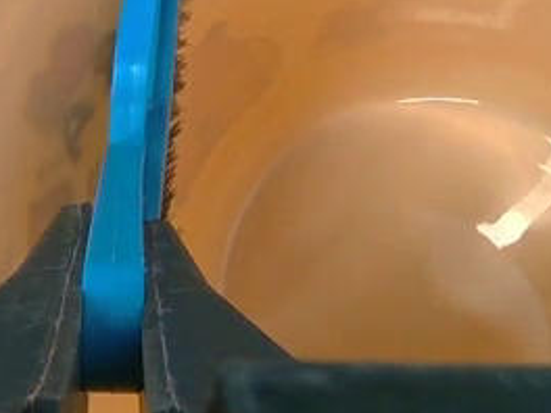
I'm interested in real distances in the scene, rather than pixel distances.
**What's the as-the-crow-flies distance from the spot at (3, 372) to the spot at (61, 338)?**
1.2 centimetres

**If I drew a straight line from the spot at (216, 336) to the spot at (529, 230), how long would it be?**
18.5 centimetres

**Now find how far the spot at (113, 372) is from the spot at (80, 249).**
2.3 centimetres

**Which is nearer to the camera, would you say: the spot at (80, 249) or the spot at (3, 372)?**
the spot at (3, 372)

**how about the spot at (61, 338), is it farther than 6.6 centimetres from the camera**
yep

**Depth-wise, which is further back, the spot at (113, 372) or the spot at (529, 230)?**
the spot at (529, 230)

